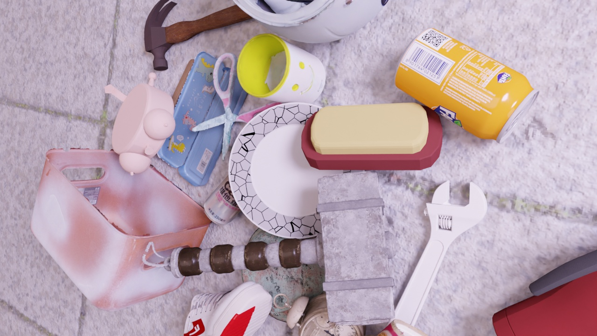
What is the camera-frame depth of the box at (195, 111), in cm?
73.2
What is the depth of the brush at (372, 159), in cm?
53.1
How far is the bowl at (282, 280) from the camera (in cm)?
63.7
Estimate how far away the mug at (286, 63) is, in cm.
59.4
